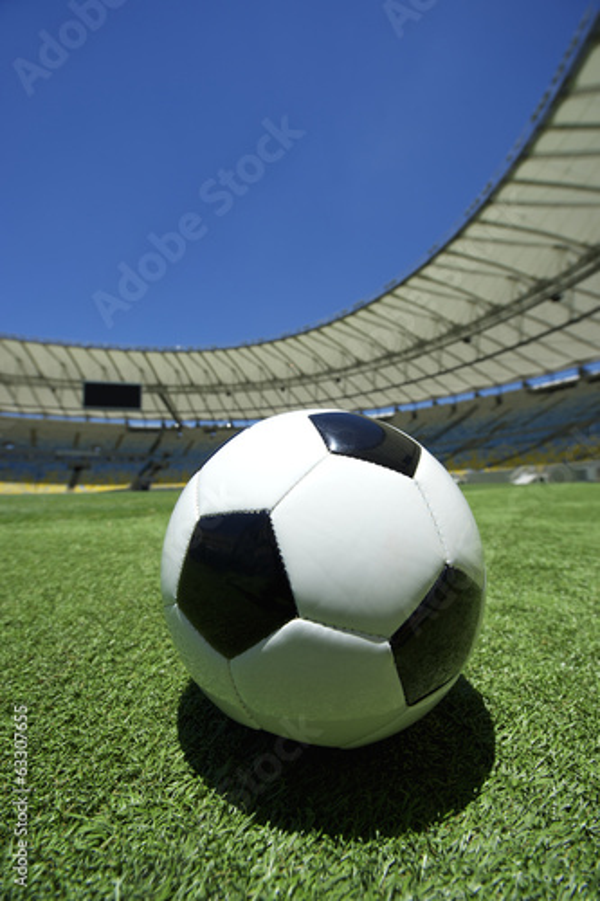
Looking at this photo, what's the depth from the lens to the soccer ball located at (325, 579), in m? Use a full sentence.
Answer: The soccer ball located at (325, 579) is at a depth of 0.315m.
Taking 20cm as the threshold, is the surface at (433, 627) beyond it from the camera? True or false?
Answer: True
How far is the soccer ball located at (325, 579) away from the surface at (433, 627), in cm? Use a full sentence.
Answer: Going straight from the soccer ball located at (325, 579) to the surface at (433, 627) covers 8.2cm.
